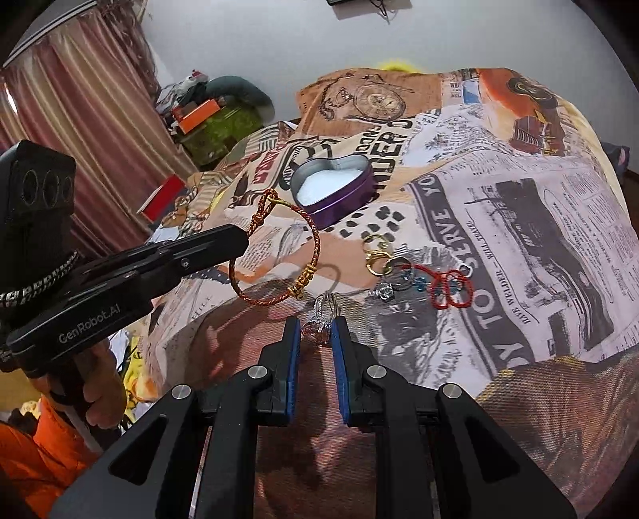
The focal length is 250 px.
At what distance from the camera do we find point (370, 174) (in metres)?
0.25

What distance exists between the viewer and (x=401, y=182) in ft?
0.85

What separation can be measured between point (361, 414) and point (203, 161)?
1.93 m

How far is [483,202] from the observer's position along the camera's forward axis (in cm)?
16.8

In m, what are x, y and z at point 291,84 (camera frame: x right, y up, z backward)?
(-0.130, 1.184, -1.305)

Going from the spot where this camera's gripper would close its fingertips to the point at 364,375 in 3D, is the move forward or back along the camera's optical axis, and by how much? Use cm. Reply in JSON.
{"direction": "back", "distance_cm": 5.4}

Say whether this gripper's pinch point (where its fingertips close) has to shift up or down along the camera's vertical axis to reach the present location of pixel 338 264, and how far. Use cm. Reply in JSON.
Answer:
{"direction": "up", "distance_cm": 3.6}

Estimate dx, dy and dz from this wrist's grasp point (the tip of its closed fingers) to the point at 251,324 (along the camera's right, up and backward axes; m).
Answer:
(-0.041, -0.004, -0.029)

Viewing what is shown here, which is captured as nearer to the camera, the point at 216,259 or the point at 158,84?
the point at 216,259

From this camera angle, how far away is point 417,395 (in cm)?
6.8

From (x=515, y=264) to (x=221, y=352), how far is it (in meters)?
0.21

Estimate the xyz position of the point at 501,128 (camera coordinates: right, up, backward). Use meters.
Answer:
(0.306, 0.219, -0.262)

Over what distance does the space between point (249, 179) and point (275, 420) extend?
0.39m

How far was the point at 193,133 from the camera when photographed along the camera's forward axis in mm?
1359

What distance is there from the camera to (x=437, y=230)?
16.8cm

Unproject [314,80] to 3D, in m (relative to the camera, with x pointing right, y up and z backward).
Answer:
(0.022, 1.154, -1.234)

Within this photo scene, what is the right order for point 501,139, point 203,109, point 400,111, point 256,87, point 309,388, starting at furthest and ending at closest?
point 256,87 → point 203,109 → point 400,111 → point 501,139 → point 309,388

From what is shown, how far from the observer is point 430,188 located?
0.19 meters

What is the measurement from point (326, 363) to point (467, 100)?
0.70 meters

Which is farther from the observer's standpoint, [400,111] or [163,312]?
[400,111]

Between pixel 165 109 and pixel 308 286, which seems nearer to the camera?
pixel 308 286

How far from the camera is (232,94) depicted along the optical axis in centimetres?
127.9

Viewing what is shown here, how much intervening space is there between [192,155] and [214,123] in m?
0.40

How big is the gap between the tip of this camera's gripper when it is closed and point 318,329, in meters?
0.004

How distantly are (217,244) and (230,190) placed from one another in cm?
33.3

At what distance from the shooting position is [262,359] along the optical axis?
0.09 metres

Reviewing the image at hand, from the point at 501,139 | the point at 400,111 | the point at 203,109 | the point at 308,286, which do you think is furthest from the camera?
the point at 203,109
